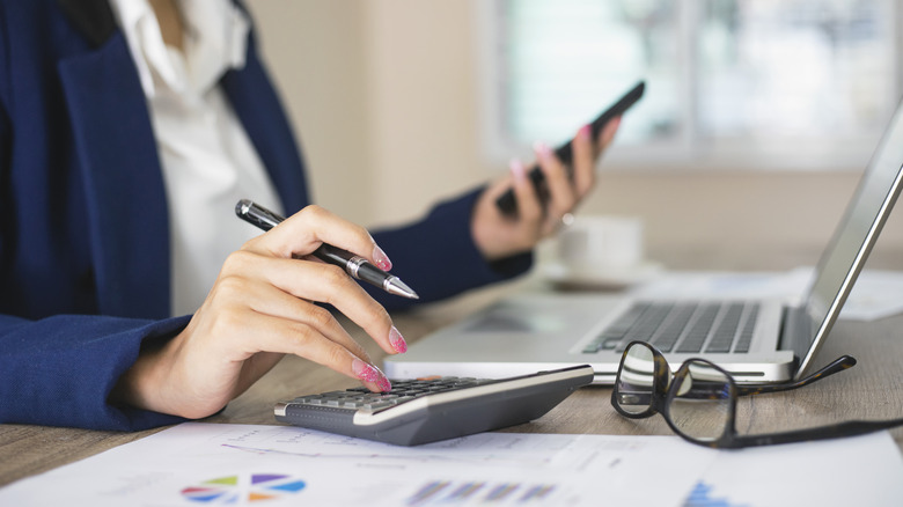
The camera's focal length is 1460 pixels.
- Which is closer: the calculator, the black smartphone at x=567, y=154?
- The calculator.
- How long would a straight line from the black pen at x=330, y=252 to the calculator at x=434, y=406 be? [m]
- I get 0.136m.
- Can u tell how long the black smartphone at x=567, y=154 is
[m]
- About 0.161m.
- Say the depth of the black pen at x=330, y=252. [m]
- 0.837m.
